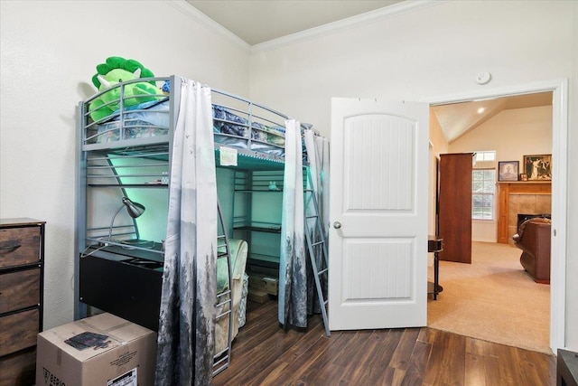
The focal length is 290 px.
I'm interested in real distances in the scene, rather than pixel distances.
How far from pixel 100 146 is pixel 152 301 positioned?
108 centimetres

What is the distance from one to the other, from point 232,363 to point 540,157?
29.8 feet

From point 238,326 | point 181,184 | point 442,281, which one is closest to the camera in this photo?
point 181,184

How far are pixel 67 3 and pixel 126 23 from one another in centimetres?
43

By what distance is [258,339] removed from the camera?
2357 millimetres

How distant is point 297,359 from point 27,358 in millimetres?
1650

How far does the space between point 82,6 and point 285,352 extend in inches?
116

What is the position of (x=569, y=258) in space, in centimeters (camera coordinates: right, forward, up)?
(213, 220, -49)

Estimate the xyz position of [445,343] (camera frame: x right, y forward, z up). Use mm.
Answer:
(1274, 2354, -1219)

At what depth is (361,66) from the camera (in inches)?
122

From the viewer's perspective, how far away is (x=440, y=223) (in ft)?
18.5

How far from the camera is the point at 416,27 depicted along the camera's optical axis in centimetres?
281

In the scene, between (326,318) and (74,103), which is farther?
(326,318)

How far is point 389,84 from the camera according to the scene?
2.94 m

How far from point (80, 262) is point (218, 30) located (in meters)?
2.73

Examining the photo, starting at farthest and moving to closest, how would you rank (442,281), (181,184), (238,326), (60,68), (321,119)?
1. (442,281)
2. (321,119)
3. (238,326)
4. (60,68)
5. (181,184)

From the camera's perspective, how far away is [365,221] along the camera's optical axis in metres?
2.57

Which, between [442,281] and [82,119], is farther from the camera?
[442,281]

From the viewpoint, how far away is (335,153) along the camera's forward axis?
8.45 ft

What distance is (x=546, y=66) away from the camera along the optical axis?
91.4 inches

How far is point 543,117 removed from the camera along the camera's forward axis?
24.6ft

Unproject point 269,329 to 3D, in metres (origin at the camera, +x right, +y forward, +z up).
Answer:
(-0.17, 2.53, -1.19)

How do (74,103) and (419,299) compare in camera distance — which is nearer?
(74,103)
